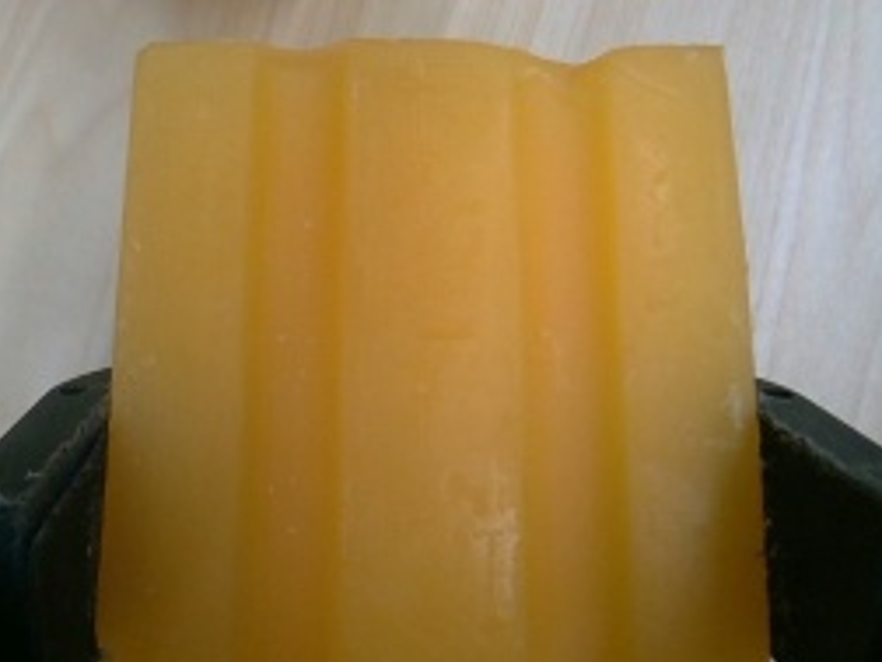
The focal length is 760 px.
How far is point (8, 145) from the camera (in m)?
0.184
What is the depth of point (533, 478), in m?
0.074
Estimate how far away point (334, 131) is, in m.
0.080
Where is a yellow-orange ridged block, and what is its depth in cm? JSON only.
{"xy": [432, 565], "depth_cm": 7.3}
